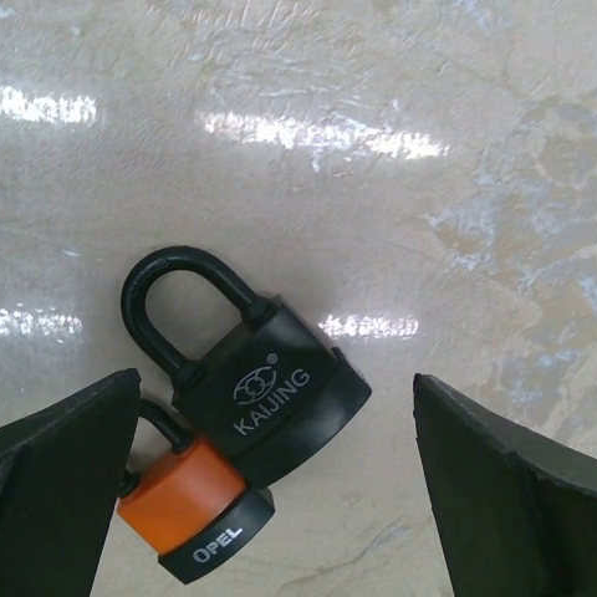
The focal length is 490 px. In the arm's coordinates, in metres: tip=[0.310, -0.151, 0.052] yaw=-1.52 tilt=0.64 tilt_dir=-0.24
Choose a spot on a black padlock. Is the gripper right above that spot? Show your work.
Black padlock: pixel (273, 392)
Where the gripper would land: (266, 364)
Offset right in the image ~ 0.002 m
Offset up in the image ~ -0.009 m
Image right, in the arm's axes = (cos(yaw), sin(yaw)) = (cos(-1.52), sin(-1.52)) = (0.051, -0.999)
Image up, in the arm's axes = (-sin(yaw), cos(yaw)) = (0.999, 0.051)
Move = offset right * image right + offset up * image up = 0.002 * (0.051, -0.999) + (-0.009) * (0.999, 0.051) = (-0.009, -0.002) m
New position = tip + move = (0.310, -0.151) + (-0.009, -0.002) = (0.301, -0.153) m
Length of the move = sqrt((-0.009)**2 + (-0.002)**2) = 0.009 m
Lined up (within 0.02 m)? 0.009 < 0.02, so yes
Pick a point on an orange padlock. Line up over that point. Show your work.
Orange padlock: pixel (189, 504)
Where the gripper would land: (266, 364)
Offset right in the image ~ -0.028 m
Offset up in the image ~ -0.053 m
Image right, in the arm's axes = (cos(yaw), sin(yaw)) = (cos(-1.52), sin(-1.52)) = (0.051, -0.999)
Image up, in the arm's axes = (-sin(yaw), cos(yaw)) = (0.999, 0.051)
Move = offset right * image right + offset up * image up = -0.028 * (0.051, -0.999) + (-0.053) * (0.999, 0.051) = (-0.054, 0.025) m
New position = tip + move = (0.310, -0.151) + (-0.054, 0.025) = (0.256, -0.126) m
Length of the move = sqrt((-0.054)**2 + 0.025**2) = 0.060 m
Lined up before moving (within 0.02 m)? 0.060 >= 0.02, so no
